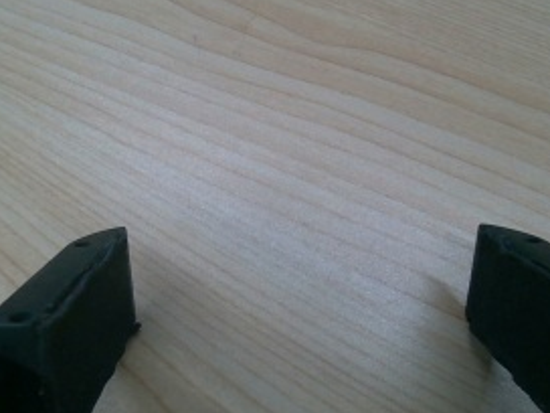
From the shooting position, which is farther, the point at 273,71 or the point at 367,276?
the point at 273,71

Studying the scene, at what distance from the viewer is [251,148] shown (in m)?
0.13

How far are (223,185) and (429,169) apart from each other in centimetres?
5.8

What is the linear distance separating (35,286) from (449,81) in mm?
131

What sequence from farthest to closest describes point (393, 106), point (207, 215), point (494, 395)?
point (393, 106) → point (207, 215) → point (494, 395)

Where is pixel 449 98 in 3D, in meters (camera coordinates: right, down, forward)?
(0.054, -0.034, 0.139)

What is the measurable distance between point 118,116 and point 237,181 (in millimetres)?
44

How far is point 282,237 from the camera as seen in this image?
11.2 cm

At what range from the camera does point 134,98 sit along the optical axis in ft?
0.45

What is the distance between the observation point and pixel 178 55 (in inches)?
5.74

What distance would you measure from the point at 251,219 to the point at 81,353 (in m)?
0.06

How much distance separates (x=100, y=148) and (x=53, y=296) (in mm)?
73

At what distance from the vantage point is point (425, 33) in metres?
0.15

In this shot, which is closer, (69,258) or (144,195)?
(69,258)

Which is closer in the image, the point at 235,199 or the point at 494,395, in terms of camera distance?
the point at 494,395

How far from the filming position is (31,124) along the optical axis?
0.425 ft

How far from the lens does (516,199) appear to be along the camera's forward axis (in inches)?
4.74

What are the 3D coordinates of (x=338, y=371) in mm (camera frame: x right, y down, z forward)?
(14, 36, 96)

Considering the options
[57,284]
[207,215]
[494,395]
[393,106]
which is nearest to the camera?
[57,284]

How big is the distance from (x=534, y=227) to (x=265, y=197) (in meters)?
0.07

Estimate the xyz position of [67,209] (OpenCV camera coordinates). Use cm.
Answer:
(-5.5, 0.1, 11.5)

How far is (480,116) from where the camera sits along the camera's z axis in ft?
0.44

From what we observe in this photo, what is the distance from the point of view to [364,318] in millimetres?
102
